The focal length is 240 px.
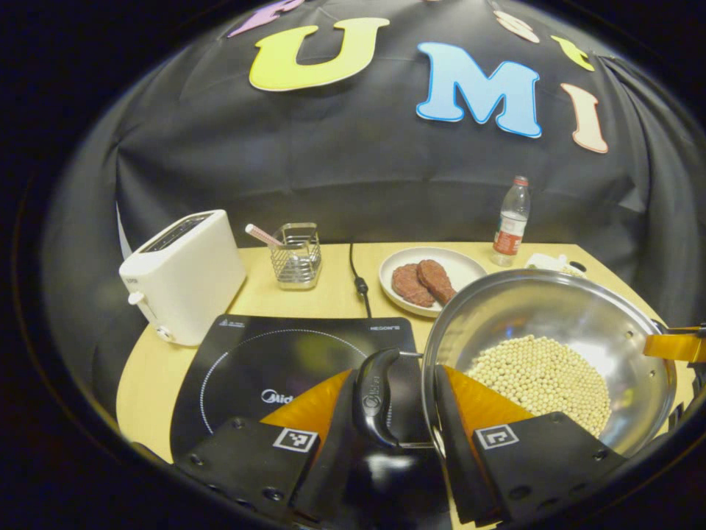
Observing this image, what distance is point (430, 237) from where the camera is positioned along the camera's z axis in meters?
0.592

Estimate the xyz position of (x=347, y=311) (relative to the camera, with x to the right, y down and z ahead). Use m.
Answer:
(-0.011, 0.089, 0.395)

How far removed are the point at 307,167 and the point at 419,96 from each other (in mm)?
327

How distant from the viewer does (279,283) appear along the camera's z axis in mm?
452

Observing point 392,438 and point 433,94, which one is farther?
point 433,94

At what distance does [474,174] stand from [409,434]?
23.74 inches

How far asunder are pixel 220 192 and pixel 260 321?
43.4 centimetres

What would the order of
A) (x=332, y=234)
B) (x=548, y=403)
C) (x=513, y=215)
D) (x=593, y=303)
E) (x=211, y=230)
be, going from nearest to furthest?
(x=548, y=403) → (x=593, y=303) → (x=211, y=230) → (x=513, y=215) → (x=332, y=234)

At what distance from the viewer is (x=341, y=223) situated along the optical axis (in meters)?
0.580

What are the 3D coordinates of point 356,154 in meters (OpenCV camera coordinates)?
(-0.002, -0.284, 0.483)

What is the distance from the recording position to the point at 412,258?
0.497 meters

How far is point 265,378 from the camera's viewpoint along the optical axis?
21.0cm

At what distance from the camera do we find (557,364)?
147 millimetres

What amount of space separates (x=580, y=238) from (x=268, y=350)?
0.953 meters

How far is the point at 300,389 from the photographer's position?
197 millimetres

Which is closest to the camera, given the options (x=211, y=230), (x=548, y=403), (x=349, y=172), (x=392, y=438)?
(x=392, y=438)

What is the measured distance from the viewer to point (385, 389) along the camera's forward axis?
0.112m

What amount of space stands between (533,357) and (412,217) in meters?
0.470

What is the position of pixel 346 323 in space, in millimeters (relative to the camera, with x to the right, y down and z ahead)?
(-9, 79, 272)

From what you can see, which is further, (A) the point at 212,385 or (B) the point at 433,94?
(B) the point at 433,94

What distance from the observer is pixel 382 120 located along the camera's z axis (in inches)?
17.10

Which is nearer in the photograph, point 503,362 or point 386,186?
point 503,362

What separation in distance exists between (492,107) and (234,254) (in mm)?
722
